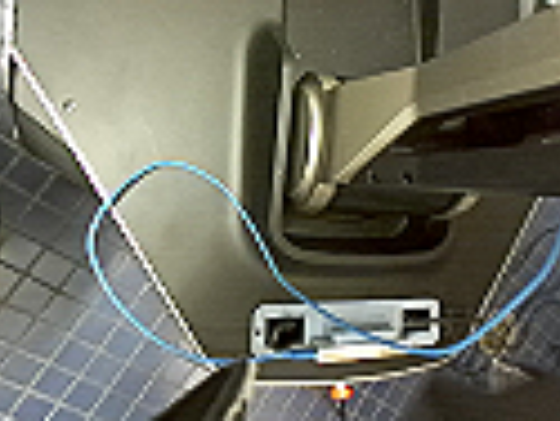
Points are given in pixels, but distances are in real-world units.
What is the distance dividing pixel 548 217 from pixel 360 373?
80.7 cm

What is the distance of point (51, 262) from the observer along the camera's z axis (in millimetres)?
648

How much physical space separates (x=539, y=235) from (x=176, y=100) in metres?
0.95

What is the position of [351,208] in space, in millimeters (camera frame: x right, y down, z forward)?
(65, -2, 360)

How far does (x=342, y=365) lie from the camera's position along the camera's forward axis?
16.27 inches

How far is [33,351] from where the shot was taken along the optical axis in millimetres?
650

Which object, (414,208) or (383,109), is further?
(414,208)

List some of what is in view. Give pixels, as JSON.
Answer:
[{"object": "thin blue cable", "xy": [239, 212]}]

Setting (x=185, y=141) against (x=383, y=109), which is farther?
(x=185, y=141)

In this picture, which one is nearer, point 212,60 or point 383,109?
point 383,109

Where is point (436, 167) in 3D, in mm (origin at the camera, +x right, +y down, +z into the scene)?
(85, -23, 212)

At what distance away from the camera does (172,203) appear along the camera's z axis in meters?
0.37

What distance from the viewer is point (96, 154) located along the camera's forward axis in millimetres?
355

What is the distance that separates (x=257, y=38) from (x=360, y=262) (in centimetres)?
24.2

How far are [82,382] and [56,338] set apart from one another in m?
0.09

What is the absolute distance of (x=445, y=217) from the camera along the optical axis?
412 mm

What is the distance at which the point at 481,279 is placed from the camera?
0.47m

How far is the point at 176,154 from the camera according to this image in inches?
14.68
